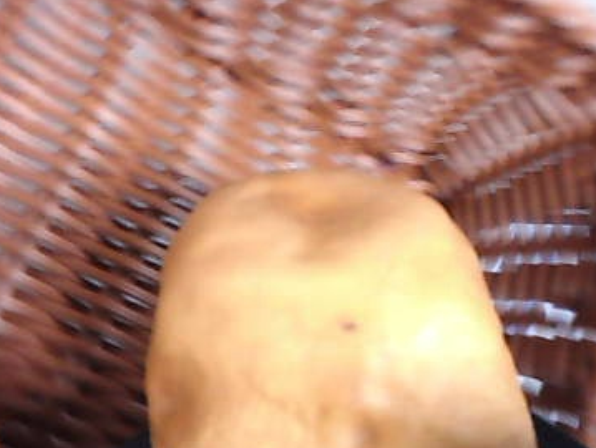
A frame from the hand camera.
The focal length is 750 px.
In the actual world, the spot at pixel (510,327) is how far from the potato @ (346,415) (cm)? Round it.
About 15cm apart.
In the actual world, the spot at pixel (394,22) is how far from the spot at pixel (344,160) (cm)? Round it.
About 4cm apart.
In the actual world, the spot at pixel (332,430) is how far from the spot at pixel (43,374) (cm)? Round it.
About 13cm apart.
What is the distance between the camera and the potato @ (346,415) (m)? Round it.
Depth: 0.09m.
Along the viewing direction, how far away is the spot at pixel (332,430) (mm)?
Looks like 90mm.
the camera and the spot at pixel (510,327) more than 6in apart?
Yes.
